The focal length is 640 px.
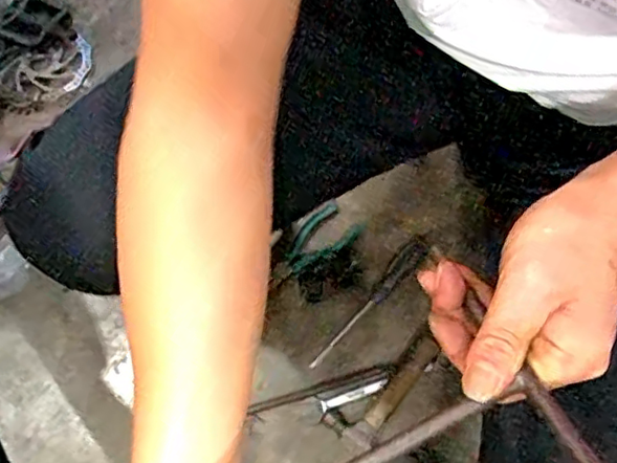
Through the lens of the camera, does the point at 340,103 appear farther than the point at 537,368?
Yes

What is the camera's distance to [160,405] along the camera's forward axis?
35.0 centimetres

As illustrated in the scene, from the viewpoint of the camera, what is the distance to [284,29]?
1.084 ft

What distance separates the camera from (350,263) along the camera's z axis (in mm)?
883

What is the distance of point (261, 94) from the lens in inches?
13.47

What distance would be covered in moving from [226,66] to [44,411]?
2.282ft

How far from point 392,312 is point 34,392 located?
0.492 metres

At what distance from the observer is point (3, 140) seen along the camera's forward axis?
0.929 m

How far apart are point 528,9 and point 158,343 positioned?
0.276 metres

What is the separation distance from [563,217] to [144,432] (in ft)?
0.821

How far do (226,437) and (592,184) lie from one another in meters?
0.239

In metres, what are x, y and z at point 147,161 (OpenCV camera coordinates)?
(-0.086, -0.037, 0.338)

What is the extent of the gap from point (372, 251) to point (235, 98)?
0.577 meters

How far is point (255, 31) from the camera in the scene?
0.317 meters

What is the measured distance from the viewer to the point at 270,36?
0.325 m

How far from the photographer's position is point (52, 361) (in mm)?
854

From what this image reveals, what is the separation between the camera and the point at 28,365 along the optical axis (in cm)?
86.1

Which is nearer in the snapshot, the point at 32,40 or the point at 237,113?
the point at 237,113

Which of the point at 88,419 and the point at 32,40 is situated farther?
the point at 32,40

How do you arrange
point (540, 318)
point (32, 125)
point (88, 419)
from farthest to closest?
point (32, 125)
point (88, 419)
point (540, 318)

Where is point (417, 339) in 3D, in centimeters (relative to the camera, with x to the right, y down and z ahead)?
(14.3, 14.2, 83.5)

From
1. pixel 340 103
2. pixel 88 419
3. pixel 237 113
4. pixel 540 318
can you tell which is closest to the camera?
pixel 540 318

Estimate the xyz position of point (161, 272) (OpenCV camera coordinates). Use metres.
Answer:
(-0.079, 0.022, 0.343)
